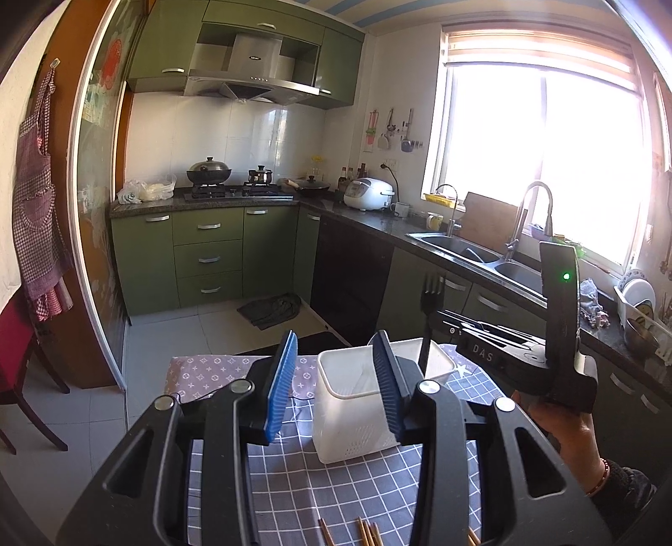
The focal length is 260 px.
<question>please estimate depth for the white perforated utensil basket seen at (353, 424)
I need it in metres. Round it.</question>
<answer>0.22 metres</answer>
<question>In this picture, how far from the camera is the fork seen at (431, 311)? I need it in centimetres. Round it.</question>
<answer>25 centimetres</answer>
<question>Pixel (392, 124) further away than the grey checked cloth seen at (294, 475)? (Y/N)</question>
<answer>Y</answer>
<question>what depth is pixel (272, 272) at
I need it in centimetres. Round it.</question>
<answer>185 centimetres</answer>
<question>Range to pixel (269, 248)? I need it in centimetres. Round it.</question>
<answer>174 centimetres</answer>
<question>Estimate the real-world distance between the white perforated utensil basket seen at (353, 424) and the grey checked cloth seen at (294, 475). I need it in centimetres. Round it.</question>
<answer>12 centimetres</answer>
